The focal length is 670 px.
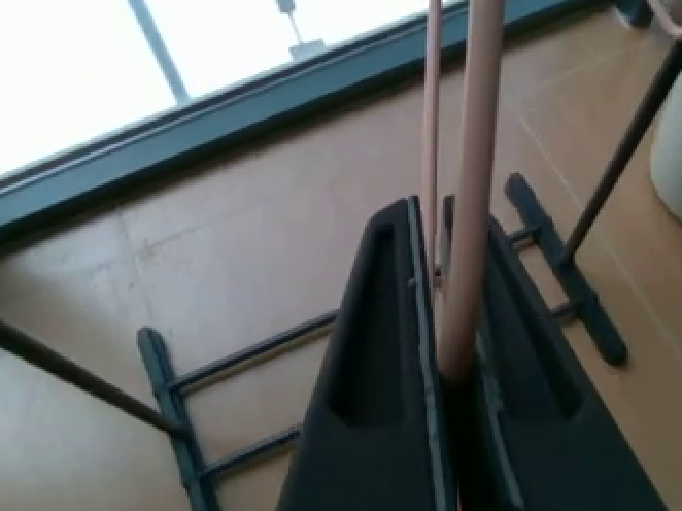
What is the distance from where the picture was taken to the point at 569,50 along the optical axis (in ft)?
4.770

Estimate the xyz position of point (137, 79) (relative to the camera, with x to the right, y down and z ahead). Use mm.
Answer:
(-388, -339, 1315)

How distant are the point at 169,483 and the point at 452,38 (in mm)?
1027

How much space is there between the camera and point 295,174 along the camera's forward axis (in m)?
1.373

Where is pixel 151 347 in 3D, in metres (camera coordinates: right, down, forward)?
(-0.332, 0.161, 1.213)

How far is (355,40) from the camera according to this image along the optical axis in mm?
1427

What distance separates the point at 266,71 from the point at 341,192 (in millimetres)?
307

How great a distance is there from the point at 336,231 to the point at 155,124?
0.433 m

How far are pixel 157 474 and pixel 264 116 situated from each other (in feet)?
2.311

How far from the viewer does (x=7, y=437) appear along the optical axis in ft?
3.977

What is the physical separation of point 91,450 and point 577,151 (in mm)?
1076

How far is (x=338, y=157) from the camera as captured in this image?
4.531 ft

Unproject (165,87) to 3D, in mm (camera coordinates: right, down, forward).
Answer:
(-346, -336, 1365)

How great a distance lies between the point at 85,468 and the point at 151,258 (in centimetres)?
39.4

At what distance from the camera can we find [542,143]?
53.50 inches

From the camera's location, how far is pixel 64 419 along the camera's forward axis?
1.215 meters

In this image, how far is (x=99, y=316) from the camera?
1285 mm

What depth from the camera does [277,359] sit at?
1221 millimetres
